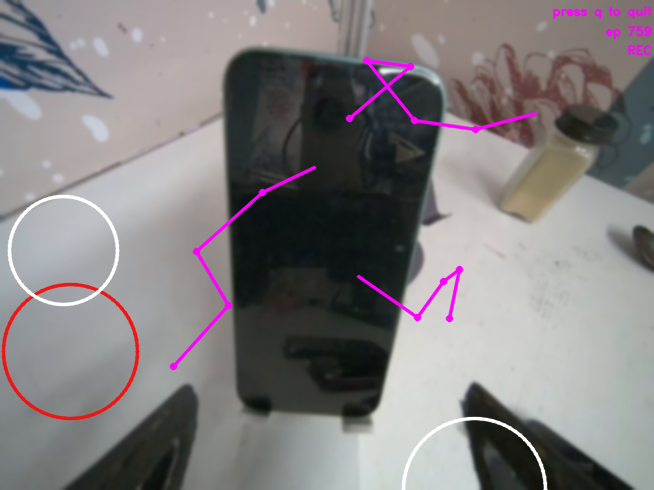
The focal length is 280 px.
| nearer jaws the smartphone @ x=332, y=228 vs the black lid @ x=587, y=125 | The smartphone |
